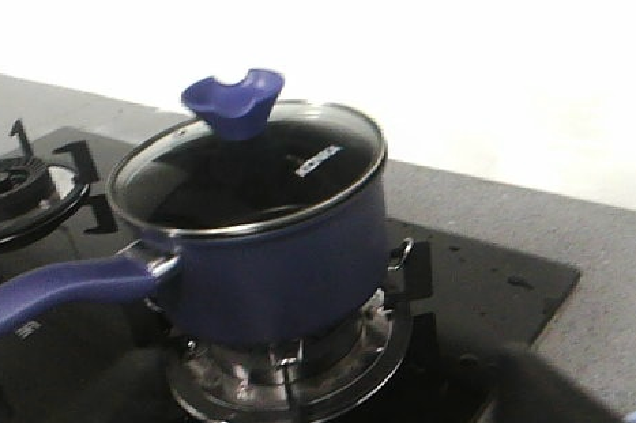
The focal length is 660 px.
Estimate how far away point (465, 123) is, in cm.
63.2
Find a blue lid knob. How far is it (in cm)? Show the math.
Pixel: (237, 108)
Edges: (231, 84), (241, 140)
Apparent span = sqrt((241 - 231)**2 + (140 - 84)**2) = 57 px
True span ~ 3.4 cm
Distance from the camera = focal length * true span / apparent span = 660 * 3.4 / 57 = 39.4 cm
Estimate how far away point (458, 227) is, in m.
0.577
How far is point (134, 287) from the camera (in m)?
0.343
